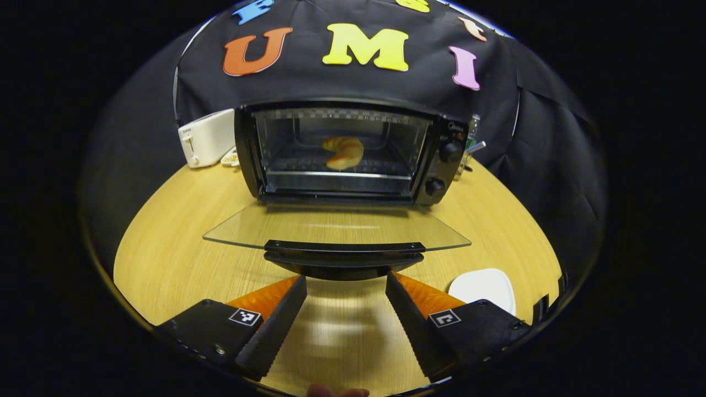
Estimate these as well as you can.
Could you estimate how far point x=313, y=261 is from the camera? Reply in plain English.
The distance from the camera to point x=313, y=261 is 12.4cm.
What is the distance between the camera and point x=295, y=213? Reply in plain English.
The distance from the camera to point x=295, y=213 is 27.9cm.
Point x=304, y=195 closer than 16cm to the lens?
no
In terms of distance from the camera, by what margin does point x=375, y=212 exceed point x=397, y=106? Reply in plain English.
With point x=397, y=106 set to zero depth, point x=375, y=212 sits at 11.2cm.
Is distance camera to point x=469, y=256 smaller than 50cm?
yes
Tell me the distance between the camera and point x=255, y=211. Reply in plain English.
From the look of it, point x=255, y=211 is 27.2cm from the camera.
